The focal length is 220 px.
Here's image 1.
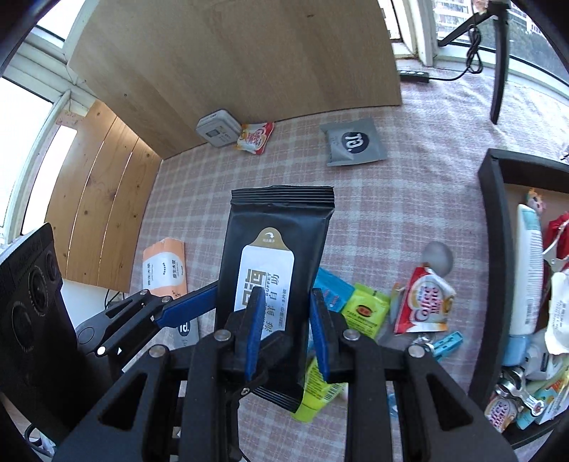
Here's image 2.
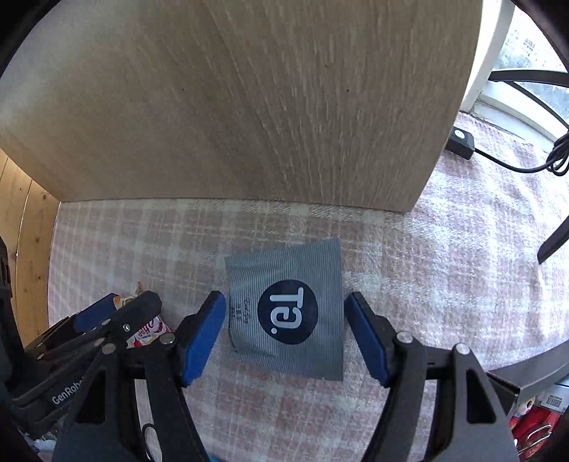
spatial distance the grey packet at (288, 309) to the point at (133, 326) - 4 in
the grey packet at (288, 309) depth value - 5 in
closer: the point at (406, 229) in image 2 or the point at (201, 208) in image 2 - The point at (406, 229) in image 2
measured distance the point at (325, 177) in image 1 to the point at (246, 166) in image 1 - 5 in
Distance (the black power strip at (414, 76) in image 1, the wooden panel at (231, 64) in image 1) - 11 in
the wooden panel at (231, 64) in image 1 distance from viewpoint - 9 in
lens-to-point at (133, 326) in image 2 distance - 4 in
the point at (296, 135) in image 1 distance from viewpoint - 11 in
